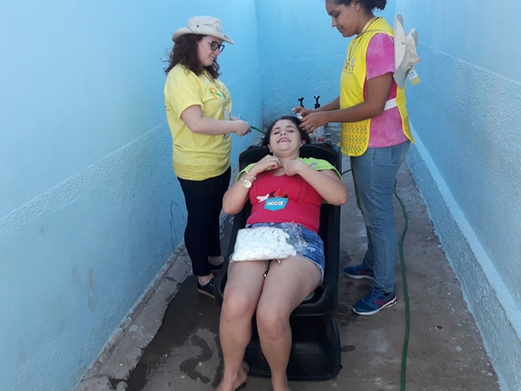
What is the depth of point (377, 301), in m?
2.508
